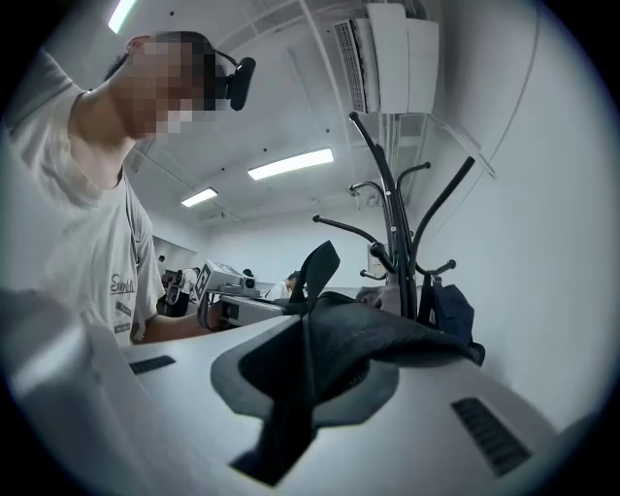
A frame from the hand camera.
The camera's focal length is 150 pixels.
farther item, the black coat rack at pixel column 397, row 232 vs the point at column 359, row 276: point at column 359, row 276
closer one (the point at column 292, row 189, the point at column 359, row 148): point at column 359, row 148
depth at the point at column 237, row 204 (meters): 3.21
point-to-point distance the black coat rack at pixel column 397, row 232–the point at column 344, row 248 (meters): 2.34
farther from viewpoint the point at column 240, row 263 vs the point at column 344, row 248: point at column 240, row 263
